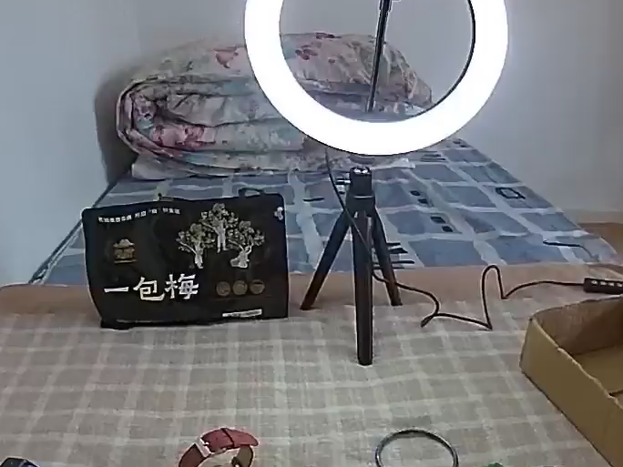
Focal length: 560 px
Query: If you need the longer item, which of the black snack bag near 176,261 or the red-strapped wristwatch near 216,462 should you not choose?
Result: the red-strapped wristwatch
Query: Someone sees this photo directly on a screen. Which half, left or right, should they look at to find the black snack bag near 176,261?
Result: left
